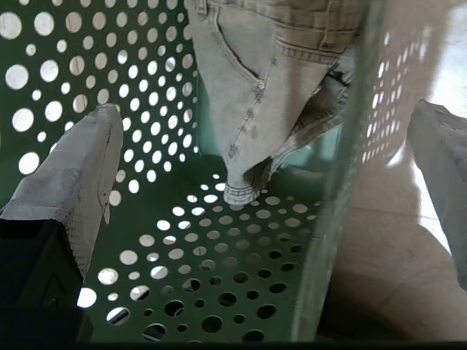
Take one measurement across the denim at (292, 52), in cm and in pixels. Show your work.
Real size ≈ 17.6 cm
Edge pixels: (199, 71), (354, 41)
Apparent size = √((354 − 199)² + (71 − 41)²) = 158 px
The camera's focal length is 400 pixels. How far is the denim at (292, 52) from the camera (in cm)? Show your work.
Depth = focal length × real size ÷ apparent size = 400 × 17.6 ÷ 158 = 44.6 cm
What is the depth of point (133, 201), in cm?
46.1
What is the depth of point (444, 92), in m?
0.435
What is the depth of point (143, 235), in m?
0.439
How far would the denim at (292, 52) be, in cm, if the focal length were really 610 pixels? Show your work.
Depth = focal length × real size ÷ apparent size = 610 × 17.6 ÷ 158 = 67.9 cm
